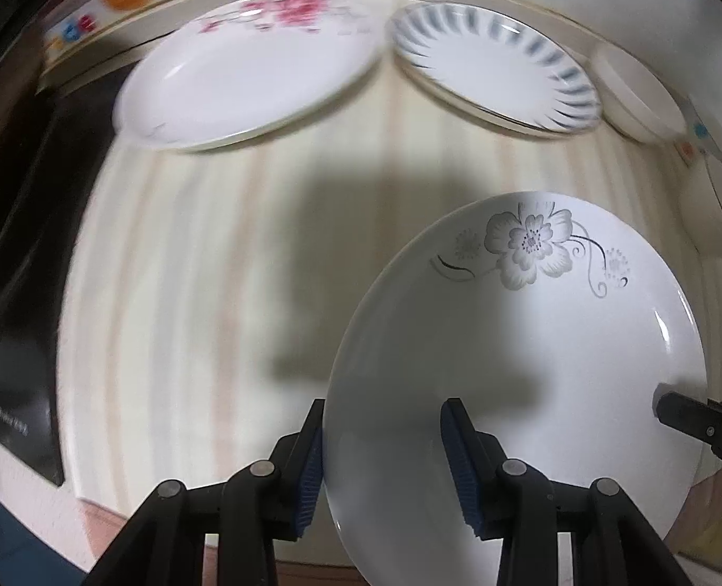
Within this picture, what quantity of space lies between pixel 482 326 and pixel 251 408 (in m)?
0.134

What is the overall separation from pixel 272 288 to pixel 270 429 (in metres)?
0.082

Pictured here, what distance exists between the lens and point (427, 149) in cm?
21.2

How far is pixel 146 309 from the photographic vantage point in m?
0.185

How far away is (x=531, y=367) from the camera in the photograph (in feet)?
0.474

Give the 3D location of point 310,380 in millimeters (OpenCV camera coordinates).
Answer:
(-29, 48, 175)

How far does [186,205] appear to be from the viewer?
0.202 m

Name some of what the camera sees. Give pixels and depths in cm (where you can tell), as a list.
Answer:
- pink-flower plate (247, 65): 23.8 cm
- black stove (10, 281)
- striped table (199, 281): 18.9 cm
- blue-striped plate (494, 65): 24.0 cm

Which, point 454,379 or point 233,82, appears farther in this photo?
point 233,82

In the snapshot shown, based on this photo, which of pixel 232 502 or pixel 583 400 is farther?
pixel 583 400

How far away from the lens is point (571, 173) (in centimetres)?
21.7

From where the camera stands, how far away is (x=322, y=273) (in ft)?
0.620

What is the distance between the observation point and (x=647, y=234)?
21.0 cm

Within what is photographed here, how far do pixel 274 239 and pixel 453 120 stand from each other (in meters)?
0.164

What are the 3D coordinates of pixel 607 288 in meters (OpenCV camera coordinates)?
(0.132, -0.006, 0.137)

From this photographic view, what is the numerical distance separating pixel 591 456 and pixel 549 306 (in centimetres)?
9.2

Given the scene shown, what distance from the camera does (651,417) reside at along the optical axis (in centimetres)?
12.3

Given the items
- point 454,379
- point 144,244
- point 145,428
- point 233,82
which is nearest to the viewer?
point 454,379
